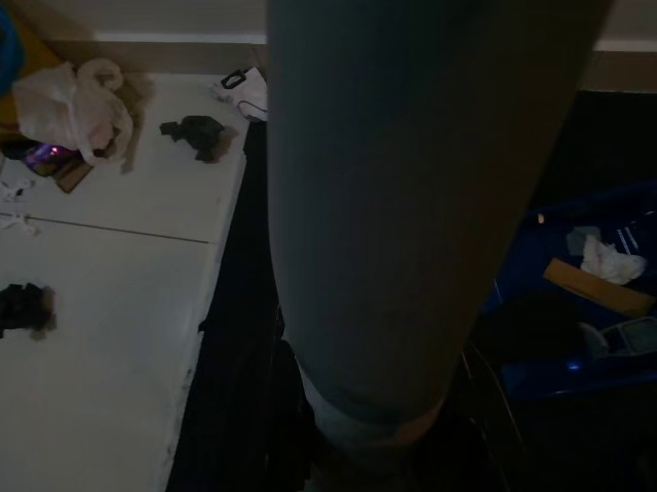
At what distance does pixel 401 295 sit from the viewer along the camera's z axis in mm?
60

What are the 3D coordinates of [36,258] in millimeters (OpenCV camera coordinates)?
(-602, 30, 831)

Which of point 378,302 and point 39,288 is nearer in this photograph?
point 378,302

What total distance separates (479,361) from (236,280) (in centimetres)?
67.1

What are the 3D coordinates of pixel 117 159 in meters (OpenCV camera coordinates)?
(-0.432, -0.170, 0.824)

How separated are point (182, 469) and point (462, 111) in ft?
2.51

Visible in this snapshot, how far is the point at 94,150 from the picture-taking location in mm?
806

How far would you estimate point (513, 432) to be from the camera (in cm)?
6.4

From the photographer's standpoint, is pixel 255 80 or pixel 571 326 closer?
pixel 571 326

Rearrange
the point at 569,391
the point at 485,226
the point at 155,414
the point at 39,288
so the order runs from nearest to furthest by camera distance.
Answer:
1. the point at 485,226
2. the point at 569,391
3. the point at 155,414
4. the point at 39,288

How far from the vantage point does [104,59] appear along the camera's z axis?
819mm

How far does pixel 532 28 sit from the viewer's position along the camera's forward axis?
4.0cm

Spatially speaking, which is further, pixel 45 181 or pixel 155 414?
pixel 45 181

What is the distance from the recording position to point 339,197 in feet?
0.18

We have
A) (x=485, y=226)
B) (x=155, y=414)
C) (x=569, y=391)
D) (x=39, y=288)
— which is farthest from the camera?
(x=39, y=288)

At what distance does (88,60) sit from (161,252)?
0.44m

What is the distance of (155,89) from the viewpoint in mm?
841

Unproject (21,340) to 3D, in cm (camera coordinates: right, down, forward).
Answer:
(-61.1, 19.0, 80.2)

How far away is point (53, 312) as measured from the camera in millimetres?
802

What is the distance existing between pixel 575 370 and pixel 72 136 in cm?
94.1

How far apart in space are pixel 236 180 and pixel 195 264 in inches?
6.76

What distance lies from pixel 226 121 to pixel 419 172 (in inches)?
31.73

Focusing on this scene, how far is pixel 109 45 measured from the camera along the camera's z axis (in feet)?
2.63
